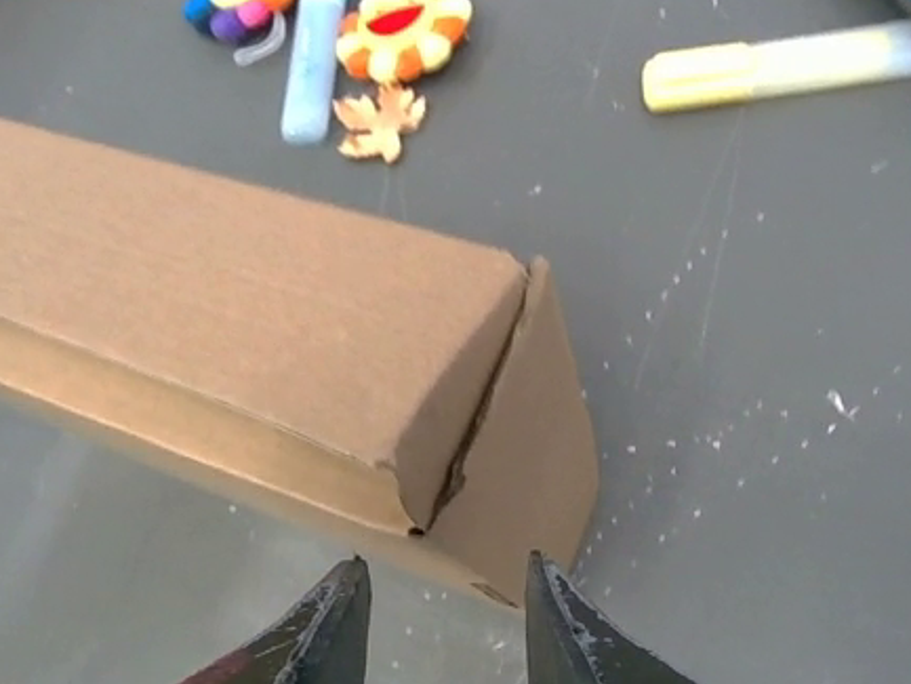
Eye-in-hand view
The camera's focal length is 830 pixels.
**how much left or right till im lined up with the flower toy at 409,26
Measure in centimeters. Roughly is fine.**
Left by 2 cm.

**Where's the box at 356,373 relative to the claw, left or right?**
Left.

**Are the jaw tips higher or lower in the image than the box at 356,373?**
Lower.

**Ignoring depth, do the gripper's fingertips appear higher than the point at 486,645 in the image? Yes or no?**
Yes.

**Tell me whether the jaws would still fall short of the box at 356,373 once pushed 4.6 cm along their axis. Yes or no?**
No.

